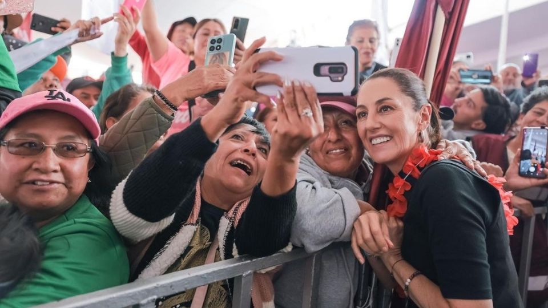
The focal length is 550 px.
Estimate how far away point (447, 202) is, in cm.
105.1
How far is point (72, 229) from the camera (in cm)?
102.3
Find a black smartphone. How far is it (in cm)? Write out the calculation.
Location: (476, 76)
Endpoints: (460, 76), (492, 77)
Size in the image = √((492 − 460)² + (77 − 76)²) = 32 px
True size ≈ 15.1 cm
Distance = focal length × true size / size in the image = 550 × 15.1 / 32 = 259.5 cm
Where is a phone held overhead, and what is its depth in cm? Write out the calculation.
Location: (315, 69)
Endpoints: (259, 68), (357, 70)
Size in the image = √((357 − 259)² + (70 − 68)²) = 98 px
True size ≈ 17.0 cm
Distance = focal length × true size / size in the image = 550 × 17.0 / 98 = 95.4 cm
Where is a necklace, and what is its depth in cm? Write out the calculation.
Location: (414, 171)
Endpoints: (394, 176), (510, 200)
Size in the image = √((510 − 394)² + (200 − 176)²) = 118 px
True size ≈ 26.3 cm
Distance = focal length × true size / size in the image = 550 × 26.3 / 118 = 122.6 cm
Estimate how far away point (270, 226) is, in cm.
104.5
